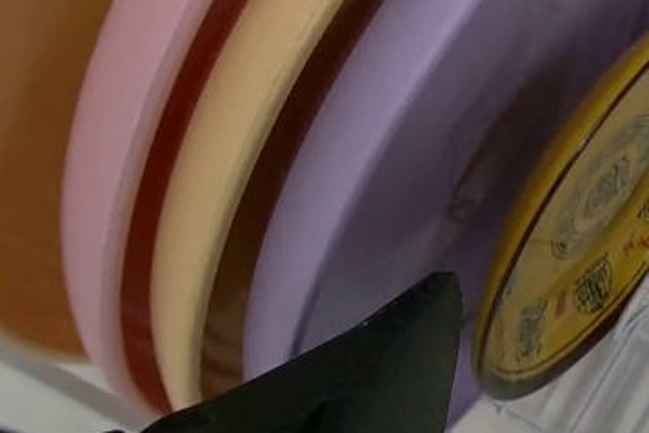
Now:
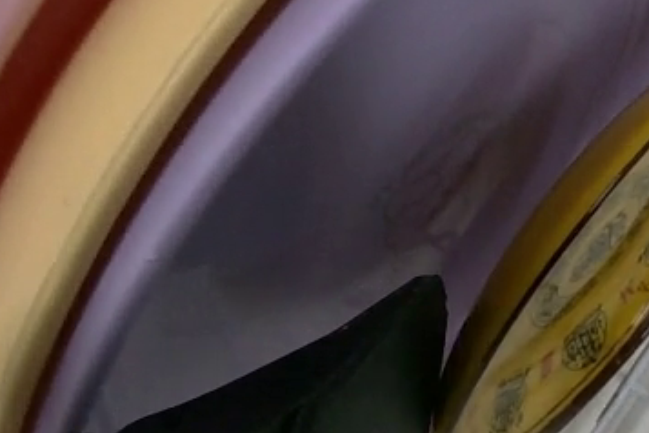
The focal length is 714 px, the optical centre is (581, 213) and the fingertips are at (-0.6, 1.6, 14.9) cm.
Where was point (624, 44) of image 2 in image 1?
[623, 26]
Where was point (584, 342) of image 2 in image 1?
[592, 289]
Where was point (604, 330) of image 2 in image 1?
[609, 279]
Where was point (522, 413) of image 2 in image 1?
[541, 343]
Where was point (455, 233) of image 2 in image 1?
[478, 199]
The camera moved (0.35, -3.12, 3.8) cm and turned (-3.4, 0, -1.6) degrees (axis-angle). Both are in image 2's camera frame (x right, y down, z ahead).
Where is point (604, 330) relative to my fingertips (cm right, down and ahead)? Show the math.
Same point in image 1: (609, 279)
Lens distortion: small
Corrected for the turn = (609, 279) rotated by (3.4, 0, 1.6) degrees = (608, 237)
Shift in y = 237 - 330 = -93 px
Pixels from centre = 237 - 213 = 24 px
Depth = (focal length · move down - pixels from centre · move ahead) / shift = (714 · (-3.12) - 24 · 3.8) / (-93) = (-2227.68 - 91.2) / (-93) = -2318.88 / (-93) = 24.9 cm
Right of the camera = (x - centre x) · depth / focal length = (604 - 581) · 24.9 / 714 = 0.8 cm
Down from the camera = (y - centre y) · depth / focal length = (330 - 213) · 24.9 / 714 = 4.1 cm
Offset = (right, down, depth) - fingertips = (0.8, 4.1, 24.9) - (-0.6, 1.6, 14.9) = (1.4, 2.5, 10.0) cm
Between the fingers? no
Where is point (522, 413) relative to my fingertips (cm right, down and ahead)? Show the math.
Same point in image 1: (541, 343)
Lens distortion: small
Corrected for the turn = (541, 343) rotated by (3.4, 0, 1.6) degrees = (538, 298)
Shift in y = 298 - 413 = -115 px
Pixels from centre = 298 - 213 = 85 px
Depth = (focal length · move down - pixels from centre · move ahead) / shift = (714 · (-3.12) - 85 · 3.8) / (-115) = (-2227.68 - 323) / (-115) = -2550.68 / (-115) = 22.2 cm
Right of the camera = (x - centre x) · depth / focal length = (522 - 581) · 22.2 / 714 = -1.8 cm
Down from the camera = (y - centre y) · depth / focal length = (413 - 213) · 22.2 / 714 = 6.2 cm
Offset = (right, down, depth) - fingertips = (-1.8, 6.2, 22.2) - (-0.6, 1.6, 14.9) = (-1.2, 4.6, 7.3) cm
Between the fingers? no
